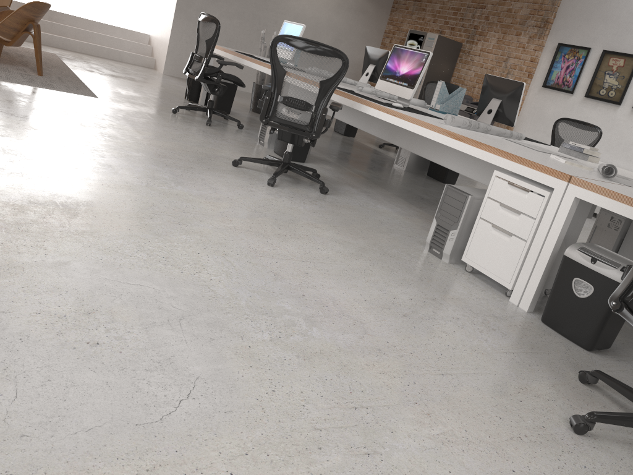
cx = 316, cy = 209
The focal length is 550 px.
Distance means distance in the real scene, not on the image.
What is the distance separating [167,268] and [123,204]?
75cm

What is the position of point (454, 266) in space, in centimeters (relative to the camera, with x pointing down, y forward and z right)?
(36, 341, 86)

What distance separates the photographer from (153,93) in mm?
6853

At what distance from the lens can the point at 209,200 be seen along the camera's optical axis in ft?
11.0

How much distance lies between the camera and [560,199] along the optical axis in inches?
113

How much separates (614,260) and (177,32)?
8.01 meters

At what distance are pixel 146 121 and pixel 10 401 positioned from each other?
4009mm

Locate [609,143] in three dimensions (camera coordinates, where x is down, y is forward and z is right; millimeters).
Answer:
(-886, 7292, 3907)

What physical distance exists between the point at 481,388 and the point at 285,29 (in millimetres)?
5150

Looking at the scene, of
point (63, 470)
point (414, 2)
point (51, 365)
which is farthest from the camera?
point (414, 2)

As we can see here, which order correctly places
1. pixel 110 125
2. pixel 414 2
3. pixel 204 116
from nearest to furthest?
pixel 110 125 < pixel 204 116 < pixel 414 2

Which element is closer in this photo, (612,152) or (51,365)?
(51,365)

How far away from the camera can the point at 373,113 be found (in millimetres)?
4160

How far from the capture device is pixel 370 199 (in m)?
4.54

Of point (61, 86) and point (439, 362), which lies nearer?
point (439, 362)

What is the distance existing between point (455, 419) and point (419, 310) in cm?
82

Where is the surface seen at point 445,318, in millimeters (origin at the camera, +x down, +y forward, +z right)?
(519, 2604, 613)

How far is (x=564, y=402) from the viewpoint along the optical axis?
7.03 feet

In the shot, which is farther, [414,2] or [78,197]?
[414,2]

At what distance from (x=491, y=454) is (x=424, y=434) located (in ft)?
0.70

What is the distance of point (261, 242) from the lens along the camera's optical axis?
2.91 metres

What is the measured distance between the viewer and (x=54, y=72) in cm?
628

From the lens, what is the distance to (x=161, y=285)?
7.08 feet
